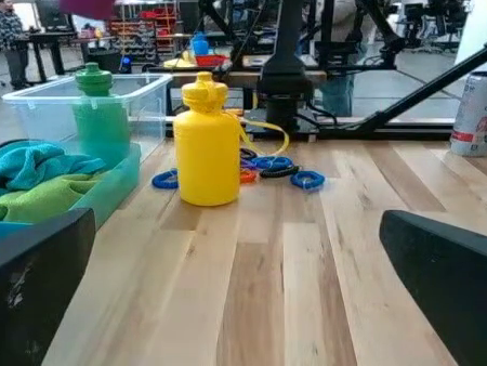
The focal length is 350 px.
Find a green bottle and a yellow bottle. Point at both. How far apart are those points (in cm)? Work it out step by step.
Green bottle: pixel (101, 113), depth: about 56.9 cm
Yellow bottle: pixel (206, 128), depth: about 44.6 cm
Difference in the image plane: about 17.3 cm
Depth difference = 56.9 - 44.6 = 12.3 cm
Total distance = sqrt(difference in the image plane^2 + depth difference^2) = sqrt(17.3^2 + 12.3^2) = 21.2 cm
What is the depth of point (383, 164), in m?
0.62
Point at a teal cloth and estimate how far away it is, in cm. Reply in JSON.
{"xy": [26, 166], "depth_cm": 44.6}
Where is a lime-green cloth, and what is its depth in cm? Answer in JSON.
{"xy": [33, 205], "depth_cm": 40.0}
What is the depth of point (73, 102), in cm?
56.0
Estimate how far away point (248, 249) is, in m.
0.41
